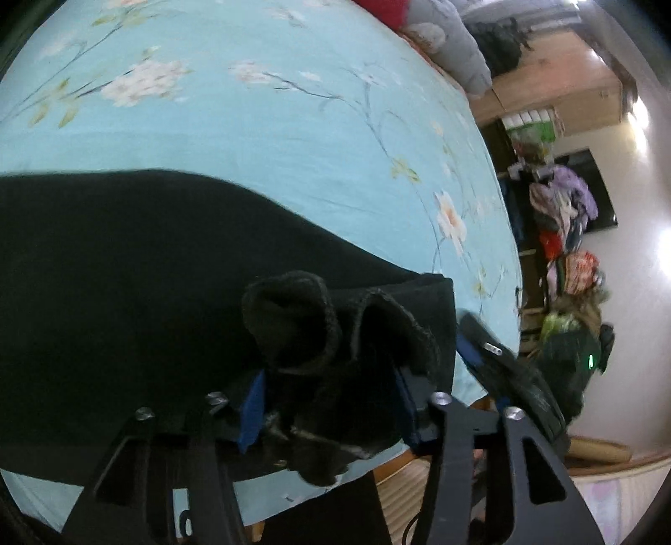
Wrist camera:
1. How far into the scene is pixel (x=522, y=171), counting from the camera?
139.3 centimeters
2. How far into the scene is pixel (x=421, y=141), counting from the camera?
35.8 centimeters
3. How far into the scene is pixel (x=120, y=327), counting from the camera?
9.2 centimeters
4. How far into the scene is pixel (x=418, y=449), counting from the camera?
6.1 centimeters
5. How far into the scene is pixel (x=247, y=484), counting from the camera?
12.5 centimeters
6. How far into the scene is pixel (x=143, y=351), counting from the camera?
9.8 centimeters
7. How far does the camera sit from pixel (x=498, y=313)?
43.4 centimeters
8. What is the Euclidean distance between pixel (x=421, y=141) and pixel (x=418, y=449)?
42.4 centimeters
